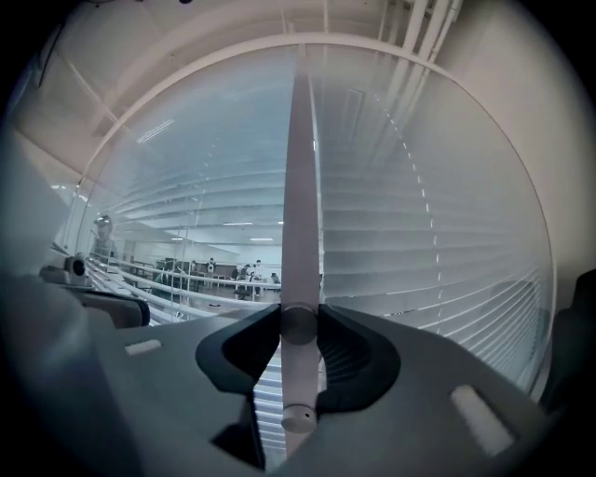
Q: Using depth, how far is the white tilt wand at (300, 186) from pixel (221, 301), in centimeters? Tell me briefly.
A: A string stretched from the white tilt wand at (300, 186) to pixel (221, 301) would measure 15.6 cm.
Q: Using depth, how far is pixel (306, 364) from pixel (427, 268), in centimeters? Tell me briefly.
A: A string stretched from pixel (306, 364) to pixel (427, 268) would measure 16.9 cm.
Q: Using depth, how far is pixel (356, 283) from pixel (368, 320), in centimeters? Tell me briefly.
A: A string stretched from pixel (356, 283) to pixel (368, 320) would measure 6.7 cm.
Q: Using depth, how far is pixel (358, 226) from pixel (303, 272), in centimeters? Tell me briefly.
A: A string stretched from pixel (358, 226) to pixel (303, 272) would measure 8.7 cm.
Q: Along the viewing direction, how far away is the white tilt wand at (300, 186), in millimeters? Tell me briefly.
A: The range from the camera to the white tilt wand at (300, 186) is 113 mm.
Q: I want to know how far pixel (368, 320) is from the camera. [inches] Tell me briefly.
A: Looking through the camera, pixel (368, 320) is about 2.8 in away.
